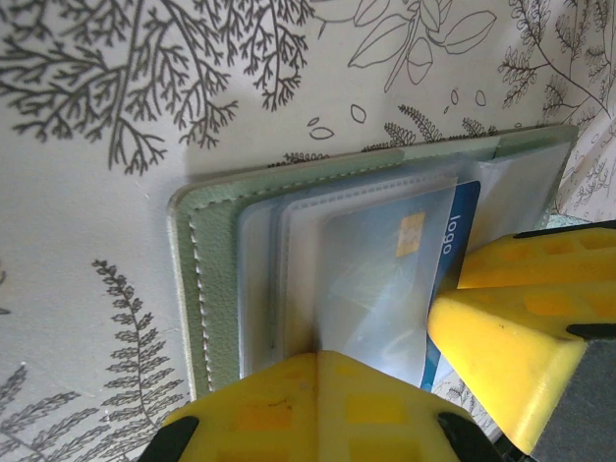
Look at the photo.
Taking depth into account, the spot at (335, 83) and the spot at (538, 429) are 91 millimetres apart.
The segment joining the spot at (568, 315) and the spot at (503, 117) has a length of 64 millimetres.
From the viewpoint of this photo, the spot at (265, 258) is 76 millimetres away.
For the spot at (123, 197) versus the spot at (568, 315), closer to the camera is the spot at (123, 197).
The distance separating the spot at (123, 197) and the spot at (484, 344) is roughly 89 millimetres.
